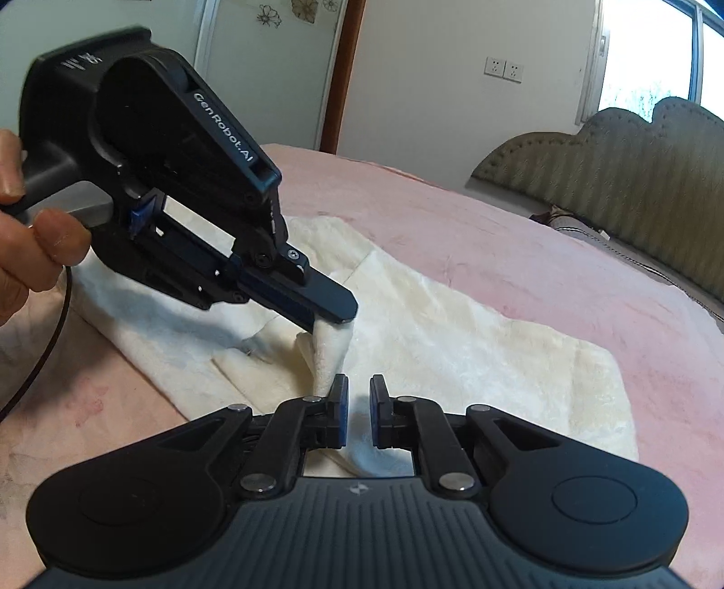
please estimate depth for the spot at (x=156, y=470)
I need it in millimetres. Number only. 54
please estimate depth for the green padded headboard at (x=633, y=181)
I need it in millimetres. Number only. 971
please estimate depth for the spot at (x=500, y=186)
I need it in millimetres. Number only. 1288
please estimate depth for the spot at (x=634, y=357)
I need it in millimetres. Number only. 262
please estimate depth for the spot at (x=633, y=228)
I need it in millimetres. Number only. 1045
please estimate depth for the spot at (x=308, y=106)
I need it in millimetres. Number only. 1517
